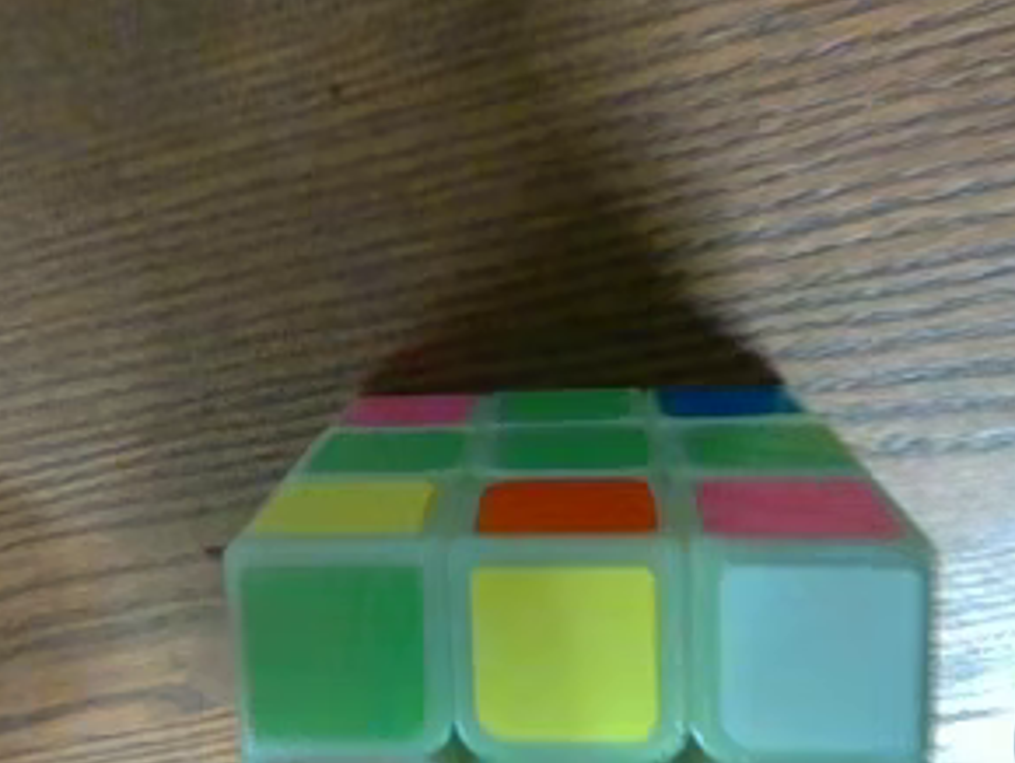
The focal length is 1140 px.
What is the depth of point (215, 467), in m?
0.152
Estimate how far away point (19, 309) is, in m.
0.153
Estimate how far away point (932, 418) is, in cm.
13.9
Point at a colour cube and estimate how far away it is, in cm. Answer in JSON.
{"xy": [582, 582], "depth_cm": 8.9}
